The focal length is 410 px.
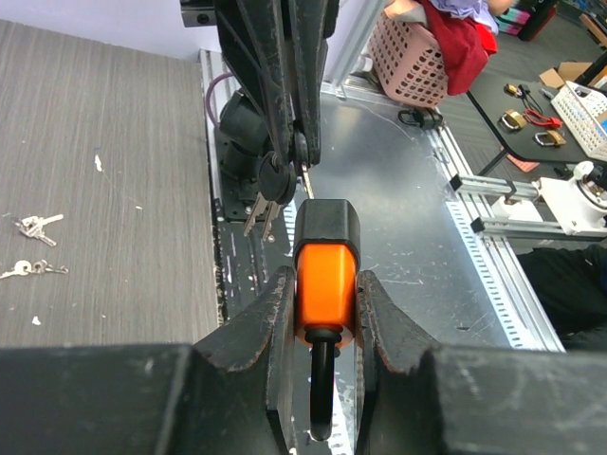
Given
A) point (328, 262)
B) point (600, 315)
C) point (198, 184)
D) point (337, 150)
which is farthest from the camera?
point (600, 315)

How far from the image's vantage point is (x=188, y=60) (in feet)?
2.672

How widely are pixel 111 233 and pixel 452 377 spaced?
1.839ft

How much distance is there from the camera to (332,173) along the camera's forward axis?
747 mm

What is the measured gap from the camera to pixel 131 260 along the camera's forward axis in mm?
522

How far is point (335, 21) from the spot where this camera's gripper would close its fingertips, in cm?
14.1

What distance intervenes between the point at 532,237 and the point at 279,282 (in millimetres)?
880

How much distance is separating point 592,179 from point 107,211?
956 mm

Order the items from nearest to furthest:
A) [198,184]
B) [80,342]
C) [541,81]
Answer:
[80,342], [198,184], [541,81]

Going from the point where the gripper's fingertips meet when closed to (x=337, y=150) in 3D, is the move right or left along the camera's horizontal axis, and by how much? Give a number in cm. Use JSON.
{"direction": "right", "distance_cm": 6.0}

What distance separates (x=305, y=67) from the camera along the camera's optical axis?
6.53 inches

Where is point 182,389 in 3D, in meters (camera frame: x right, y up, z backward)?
(-0.011, -0.015, -0.039)

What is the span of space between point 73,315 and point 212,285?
157 mm

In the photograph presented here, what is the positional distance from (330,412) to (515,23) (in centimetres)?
520.5

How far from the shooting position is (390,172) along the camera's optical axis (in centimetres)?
81.1

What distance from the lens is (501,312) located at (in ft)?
2.288

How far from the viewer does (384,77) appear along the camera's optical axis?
951 millimetres

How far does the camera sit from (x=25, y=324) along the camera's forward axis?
441 millimetres

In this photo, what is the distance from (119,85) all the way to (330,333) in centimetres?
69.9

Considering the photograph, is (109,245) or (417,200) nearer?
(109,245)

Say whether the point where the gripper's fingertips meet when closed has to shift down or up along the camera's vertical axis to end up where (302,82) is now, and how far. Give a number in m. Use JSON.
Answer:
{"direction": "up", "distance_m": 0.077}

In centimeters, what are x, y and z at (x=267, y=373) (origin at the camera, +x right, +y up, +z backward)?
(-0.6, -2.5, -7.0)

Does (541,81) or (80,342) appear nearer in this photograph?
(80,342)

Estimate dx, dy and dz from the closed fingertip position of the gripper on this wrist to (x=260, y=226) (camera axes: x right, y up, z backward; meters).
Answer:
(-0.070, 0.021, -0.473)

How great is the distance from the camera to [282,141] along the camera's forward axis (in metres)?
0.173

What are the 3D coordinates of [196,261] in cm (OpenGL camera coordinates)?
(-14.1, -4.5, -55.3)
